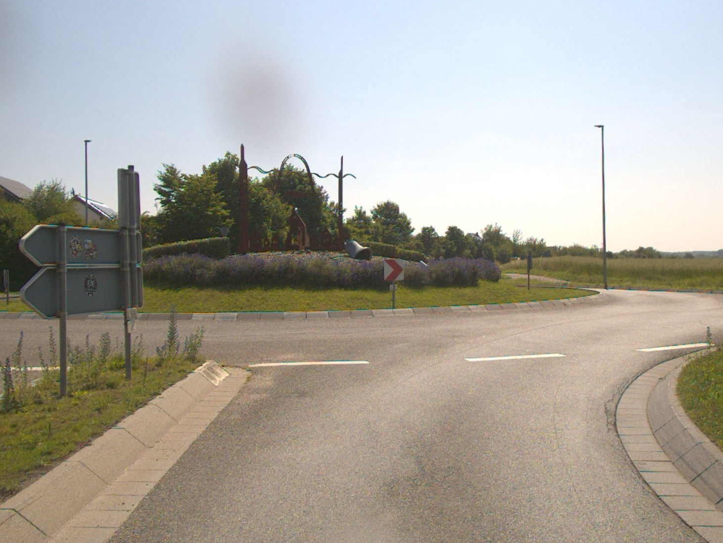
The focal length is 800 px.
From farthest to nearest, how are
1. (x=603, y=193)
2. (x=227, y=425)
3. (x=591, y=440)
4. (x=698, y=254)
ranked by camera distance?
(x=698, y=254) → (x=603, y=193) → (x=227, y=425) → (x=591, y=440)

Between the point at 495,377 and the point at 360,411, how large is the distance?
2.63 m

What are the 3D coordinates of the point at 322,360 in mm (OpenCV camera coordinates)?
(-547, 1186, 11276)

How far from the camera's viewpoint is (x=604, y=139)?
41793mm

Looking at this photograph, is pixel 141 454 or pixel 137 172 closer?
pixel 141 454

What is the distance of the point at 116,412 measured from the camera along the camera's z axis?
6742 millimetres

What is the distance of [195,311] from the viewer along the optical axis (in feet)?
59.5

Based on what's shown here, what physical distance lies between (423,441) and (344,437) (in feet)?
2.18

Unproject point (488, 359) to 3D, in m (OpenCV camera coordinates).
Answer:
(1.80, 1.19, 11.27)

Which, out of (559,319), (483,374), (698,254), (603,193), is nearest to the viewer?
(483,374)

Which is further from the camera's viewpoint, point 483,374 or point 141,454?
point 483,374

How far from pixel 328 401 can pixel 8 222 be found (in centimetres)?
4488

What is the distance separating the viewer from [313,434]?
689cm

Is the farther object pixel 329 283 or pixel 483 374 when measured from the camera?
pixel 329 283

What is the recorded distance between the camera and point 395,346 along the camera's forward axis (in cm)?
1289

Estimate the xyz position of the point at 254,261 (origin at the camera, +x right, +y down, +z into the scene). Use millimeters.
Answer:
(-2956, -263, 22342)

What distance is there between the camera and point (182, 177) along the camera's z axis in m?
56.8

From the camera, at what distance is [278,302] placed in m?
20.6

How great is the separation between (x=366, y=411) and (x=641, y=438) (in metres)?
2.55

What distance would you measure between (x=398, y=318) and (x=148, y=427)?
10858mm

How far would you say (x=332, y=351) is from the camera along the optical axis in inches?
483

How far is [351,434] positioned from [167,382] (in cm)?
251

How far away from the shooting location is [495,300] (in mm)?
22697
